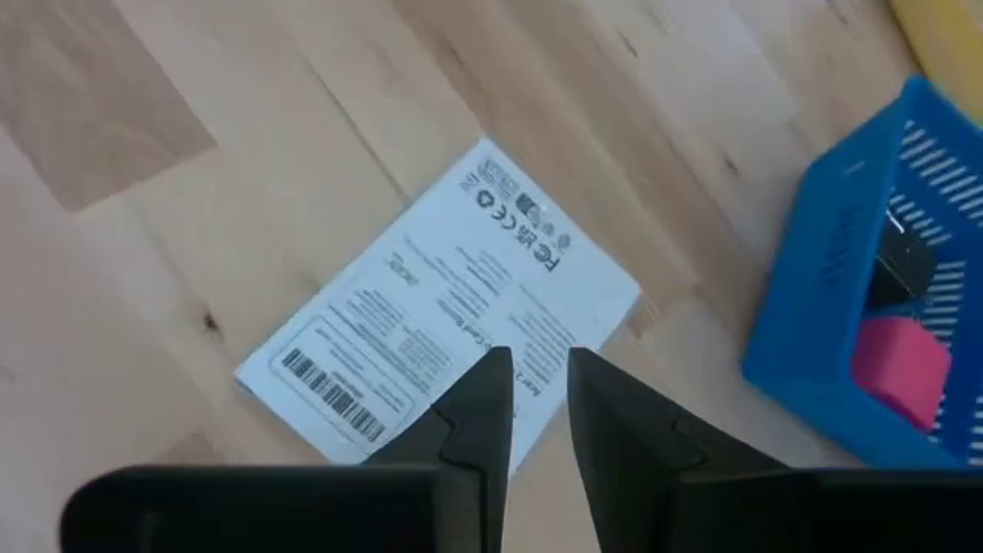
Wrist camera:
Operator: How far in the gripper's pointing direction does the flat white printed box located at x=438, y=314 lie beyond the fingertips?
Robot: 4.8 centimeters
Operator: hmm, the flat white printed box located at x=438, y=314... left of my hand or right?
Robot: left
